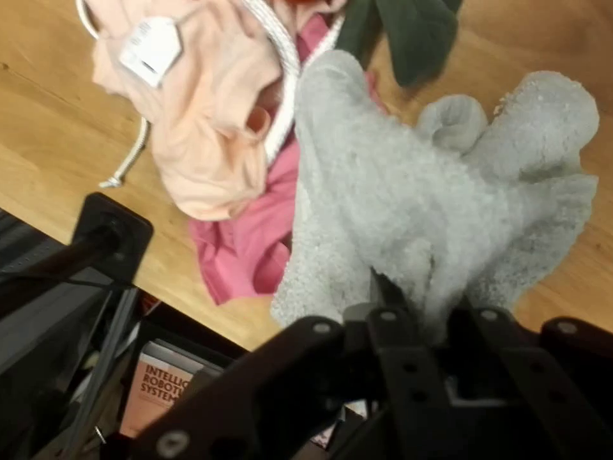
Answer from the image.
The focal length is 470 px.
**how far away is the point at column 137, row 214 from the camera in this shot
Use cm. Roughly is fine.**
About 49 cm from the camera.

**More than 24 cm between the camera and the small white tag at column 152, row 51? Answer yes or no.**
yes

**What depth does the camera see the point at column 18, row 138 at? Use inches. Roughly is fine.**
Somewhere near 19 in.

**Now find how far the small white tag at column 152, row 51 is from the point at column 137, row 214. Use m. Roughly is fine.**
Roughly 0.18 m in a straight line.

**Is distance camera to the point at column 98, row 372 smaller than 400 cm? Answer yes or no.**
yes

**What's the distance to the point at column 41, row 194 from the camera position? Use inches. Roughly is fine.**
Looks like 20 in.

